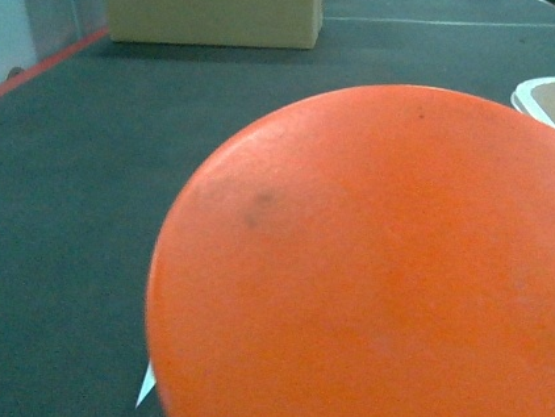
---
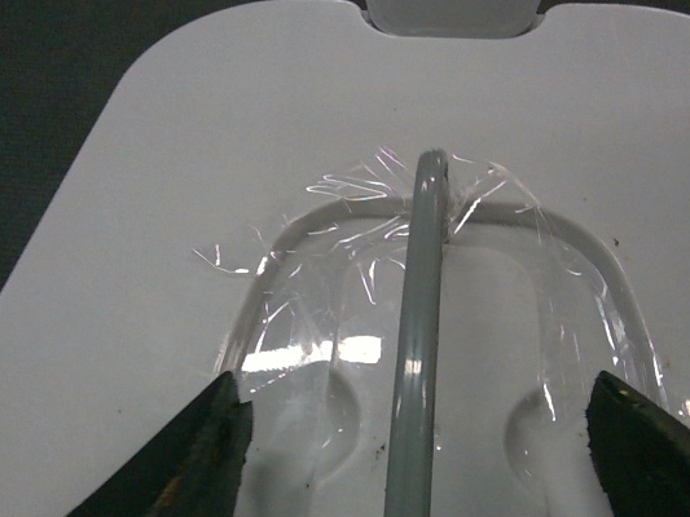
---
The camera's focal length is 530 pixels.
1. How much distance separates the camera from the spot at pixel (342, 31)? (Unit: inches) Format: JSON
{"result_in": 7.9}
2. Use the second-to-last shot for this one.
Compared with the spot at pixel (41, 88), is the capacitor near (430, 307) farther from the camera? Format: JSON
{"result": false}
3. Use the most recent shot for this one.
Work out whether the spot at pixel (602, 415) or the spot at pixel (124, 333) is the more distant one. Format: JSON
{"result": "spot at pixel (124, 333)"}
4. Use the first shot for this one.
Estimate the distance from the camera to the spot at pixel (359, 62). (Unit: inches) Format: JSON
{"result_in": 42.3}
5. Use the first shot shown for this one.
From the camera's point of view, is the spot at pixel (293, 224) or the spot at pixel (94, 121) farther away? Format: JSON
{"result": "spot at pixel (94, 121)"}
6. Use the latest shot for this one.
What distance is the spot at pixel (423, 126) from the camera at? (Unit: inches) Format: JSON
{"result_in": 6.6}
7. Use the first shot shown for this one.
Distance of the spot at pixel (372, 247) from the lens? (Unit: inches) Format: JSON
{"result_in": 2.7}
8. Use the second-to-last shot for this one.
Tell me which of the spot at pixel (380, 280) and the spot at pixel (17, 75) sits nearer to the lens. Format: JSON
{"result": "spot at pixel (380, 280)"}
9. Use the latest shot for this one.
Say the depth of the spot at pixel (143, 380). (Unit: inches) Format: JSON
{"result_in": 4.9}
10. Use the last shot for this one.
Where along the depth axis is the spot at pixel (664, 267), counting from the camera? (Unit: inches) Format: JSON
{"result_in": 5.1}
